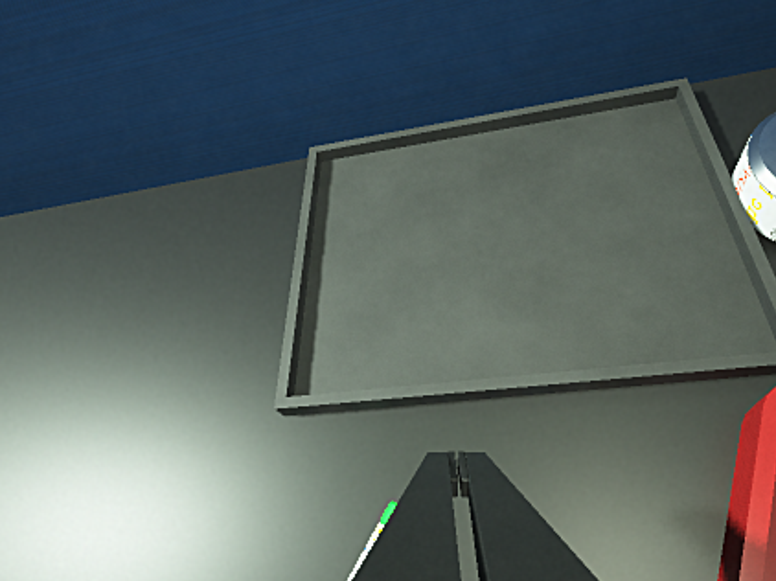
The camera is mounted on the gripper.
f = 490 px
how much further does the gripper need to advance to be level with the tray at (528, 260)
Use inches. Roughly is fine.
Approximately 6 inches
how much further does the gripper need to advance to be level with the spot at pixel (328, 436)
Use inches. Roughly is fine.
Approximately 4 inches
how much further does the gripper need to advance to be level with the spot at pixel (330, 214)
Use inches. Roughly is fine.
Approximately 8 inches
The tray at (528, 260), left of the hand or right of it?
Right
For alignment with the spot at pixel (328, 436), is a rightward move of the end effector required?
No
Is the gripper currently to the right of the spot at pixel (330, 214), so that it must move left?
Yes
